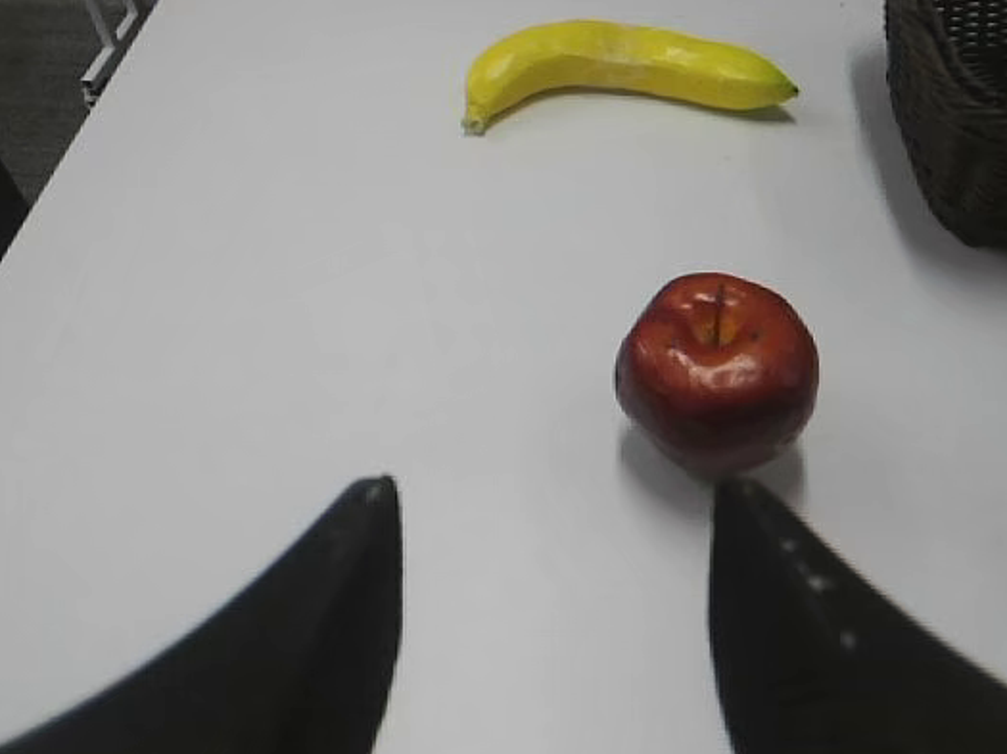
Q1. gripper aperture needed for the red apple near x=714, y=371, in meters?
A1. Approx. 0.069 meters.

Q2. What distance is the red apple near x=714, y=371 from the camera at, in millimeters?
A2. Approx. 320 millimeters.

